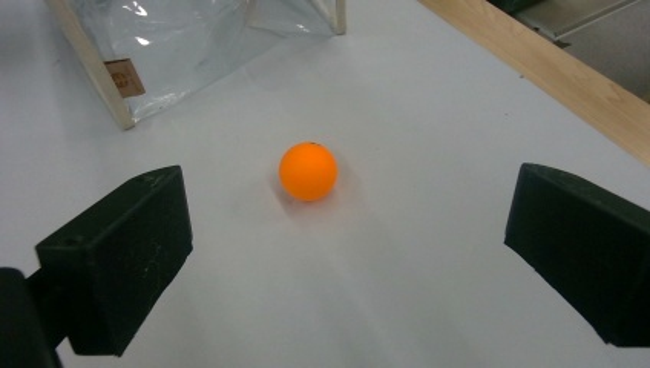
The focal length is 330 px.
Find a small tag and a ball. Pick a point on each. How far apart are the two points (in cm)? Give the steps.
Small tag: at (124, 77), depth ≈ 24.5 cm
Ball: at (307, 170), depth ≈ 21.5 cm
Gap across the image ≈ 15.4 cm
Depth gap = 24.5 − 21.5 = 3.0 cm
Total distance = √(gap across the image² + depth gap²) = √(15.4² + 3.0²) = 15.7 cm
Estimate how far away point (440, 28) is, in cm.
34.7
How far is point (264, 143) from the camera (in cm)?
26.9
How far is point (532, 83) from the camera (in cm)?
30.4
